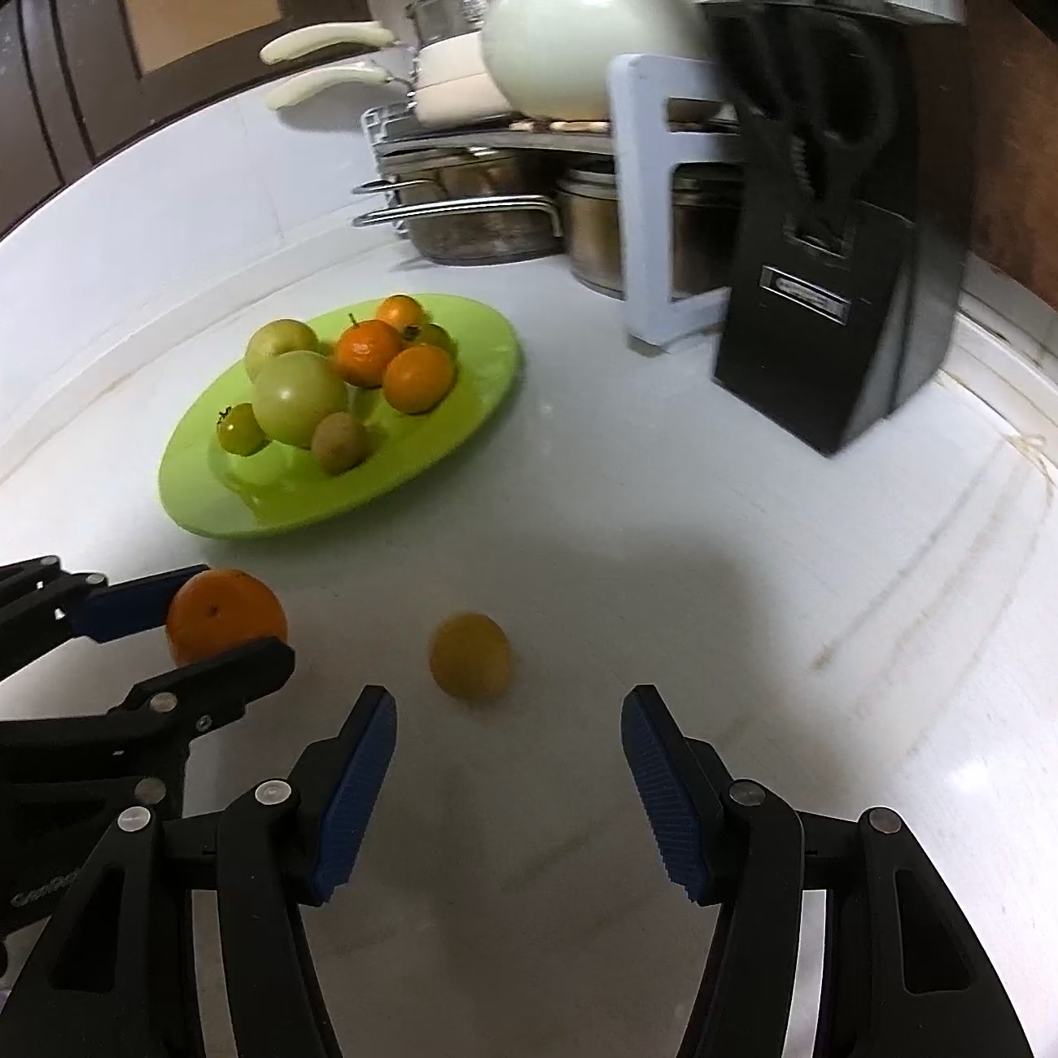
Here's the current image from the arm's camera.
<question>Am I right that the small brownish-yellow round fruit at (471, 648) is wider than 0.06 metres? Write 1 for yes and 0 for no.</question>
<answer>0</answer>
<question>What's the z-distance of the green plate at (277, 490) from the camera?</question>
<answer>0.220 metres</answer>
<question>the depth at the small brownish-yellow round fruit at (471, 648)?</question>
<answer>0.142 metres</answer>
